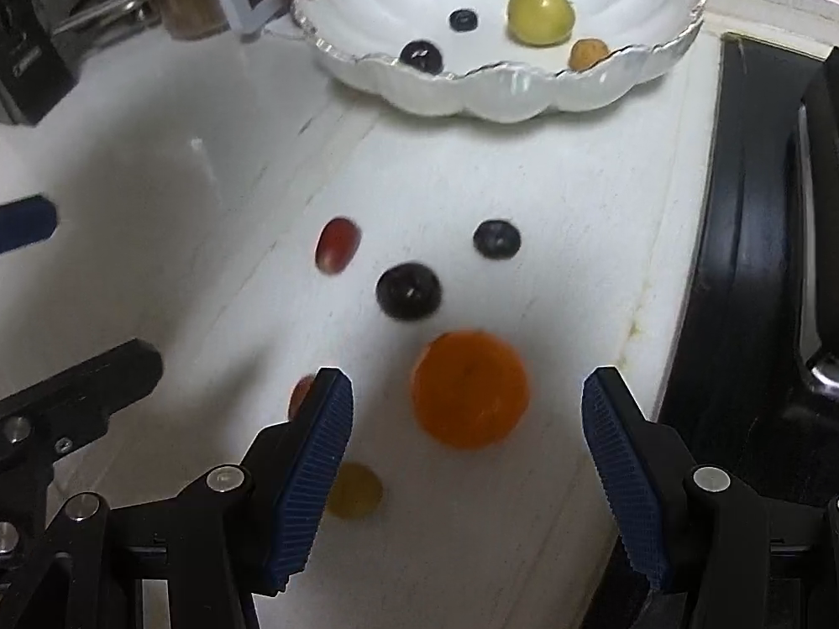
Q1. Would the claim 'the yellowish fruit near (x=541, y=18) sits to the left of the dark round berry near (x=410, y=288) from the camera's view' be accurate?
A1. No.

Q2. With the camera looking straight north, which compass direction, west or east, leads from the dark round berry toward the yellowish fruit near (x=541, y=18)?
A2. East.

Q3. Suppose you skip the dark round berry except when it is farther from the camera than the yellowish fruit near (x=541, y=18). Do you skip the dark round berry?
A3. Yes.

